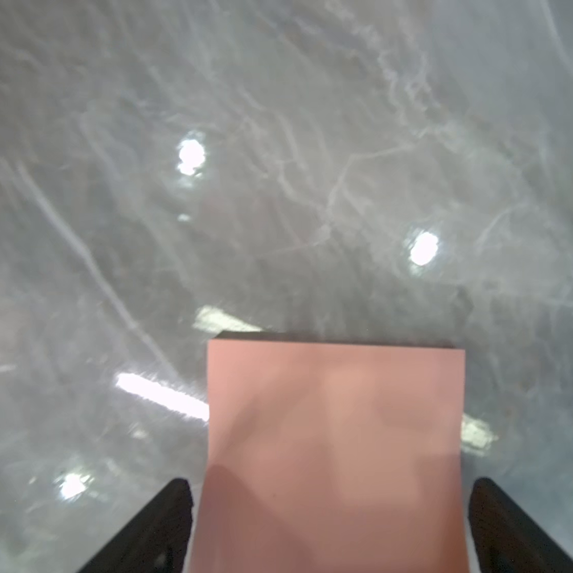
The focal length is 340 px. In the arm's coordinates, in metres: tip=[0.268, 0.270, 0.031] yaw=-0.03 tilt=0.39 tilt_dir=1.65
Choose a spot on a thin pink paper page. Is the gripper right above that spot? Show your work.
Thin pink paper page: at (329, 528)
Going straight down, the gripper lands at: (334, 480)
Gap right in the image ≈ -0.002 m
Gap up in the image ≈ -0.013 m
Image right, in the arm's axes = (cos(yaw), sin(yaw)) = (cos(-0.03), sin(-0.03)) = (1.000, -0.030)
Image up, in the arm's axes = (-sin(yaw), cos(yaw)) = (0.030, 1.000)
Move = gap right × image right + gap up × image up = -0.002 × (1.000, -0.030) + (-0.013) × (0.030, 1.000) = (-0.002, -0.013) m
Target = tip + move = (0.268, 0.270) + (-0.002, -0.013) = (0.266, 0.257) m
Distance to move = √((-0.002)² + (-0.013)²) = 0.013 m
Lined up (within 0.02 m)? 0.013 < 0.02, so yes
